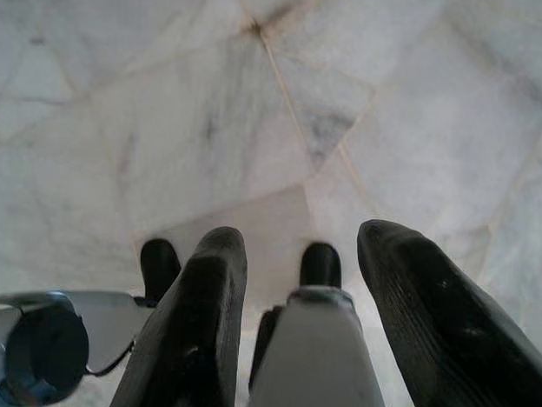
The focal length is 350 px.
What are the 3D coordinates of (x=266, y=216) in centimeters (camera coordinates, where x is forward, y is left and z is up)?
(66.5, 0.8, -2.4)

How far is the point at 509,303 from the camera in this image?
629 mm

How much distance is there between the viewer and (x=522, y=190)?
2.067 feet

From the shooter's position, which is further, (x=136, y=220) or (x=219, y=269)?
(x=136, y=220)

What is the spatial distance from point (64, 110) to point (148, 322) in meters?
0.792

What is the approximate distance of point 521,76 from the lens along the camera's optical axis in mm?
634

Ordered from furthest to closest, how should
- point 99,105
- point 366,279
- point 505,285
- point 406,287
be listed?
point 99,105 → point 505,285 → point 366,279 → point 406,287

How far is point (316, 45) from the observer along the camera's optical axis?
0.666m

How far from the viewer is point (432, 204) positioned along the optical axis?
0.640m

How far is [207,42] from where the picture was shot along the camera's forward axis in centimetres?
68.8

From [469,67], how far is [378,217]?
1.056 feet

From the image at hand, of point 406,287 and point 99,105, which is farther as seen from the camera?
point 99,105

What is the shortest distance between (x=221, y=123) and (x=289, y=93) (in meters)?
0.143

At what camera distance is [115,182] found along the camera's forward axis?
698 mm

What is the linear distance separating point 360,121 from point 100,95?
0.518m

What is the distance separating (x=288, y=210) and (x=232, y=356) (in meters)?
0.588

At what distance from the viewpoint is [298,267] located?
65.7 centimetres

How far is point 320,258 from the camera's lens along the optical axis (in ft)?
2.095

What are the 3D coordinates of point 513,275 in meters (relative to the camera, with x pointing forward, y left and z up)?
(0.628, -0.431, -0.127)

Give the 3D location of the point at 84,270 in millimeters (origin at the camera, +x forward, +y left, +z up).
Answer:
(700, 370, -132)

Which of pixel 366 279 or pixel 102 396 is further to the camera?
pixel 102 396

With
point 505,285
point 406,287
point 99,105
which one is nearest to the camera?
point 406,287

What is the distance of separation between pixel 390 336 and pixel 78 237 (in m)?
0.743
